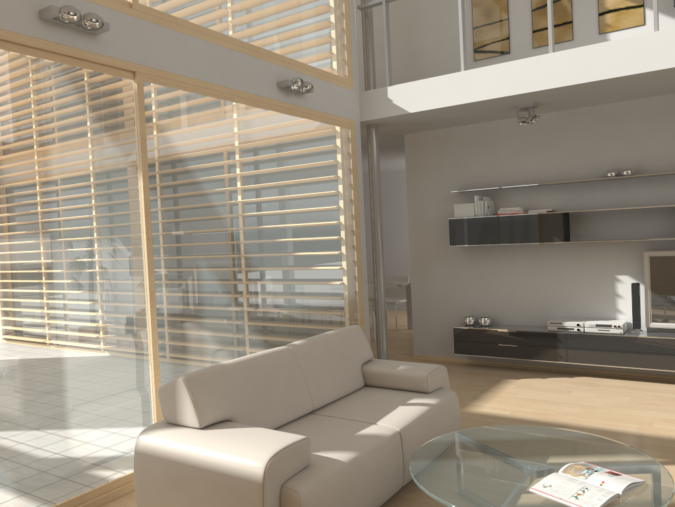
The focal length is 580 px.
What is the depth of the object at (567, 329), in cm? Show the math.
Endpoints: (547, 328), (584, 329)
Real span ≈ 37.5 cm
Span in the image = sqrt((584 - 547)^2 + (329 - 328)^2) = 37 px
Distance = focal length * real span / span in the image = 580 * 37.5 / 37 = 587.8 cm
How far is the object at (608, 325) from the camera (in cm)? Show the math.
Endpoints: (584, 325), (626, 326)
Real span ≈ 41.8 cm
Span in the image = sqrt((626 - 584)^2 + (326 - 325)^2) = 42 px
Distance = focal length * real span / span in the image = 580 * 41.8 / 42 = 577.2 cm
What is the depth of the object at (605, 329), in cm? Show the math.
Endpoints: (584, 331), (626, 329)
Real span ≈ 41.9 cm
Span in the image = sqrt((626 - 584)^2 + (331 - 329)^2) = 42 px
Distance = focal length * real span / span in the image = 580 * 41.9 / 42 = 578.6 cm
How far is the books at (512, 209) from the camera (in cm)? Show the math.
Endpoints: (499, 210), (524, 208)
Real span ≈ 27.1 cm
Span in the image = sqrt((524 - 499)^2 + (210 - 208)^2) = 25 px
Distance = focal length * real span / span in the image = 580 * 27.1 / 25 = 628.7 cm
